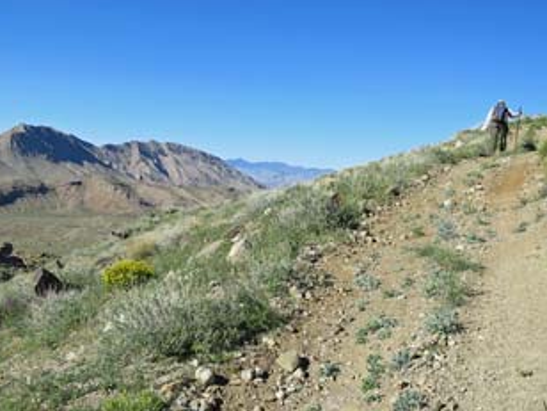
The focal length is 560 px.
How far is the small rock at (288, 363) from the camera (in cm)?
728.9
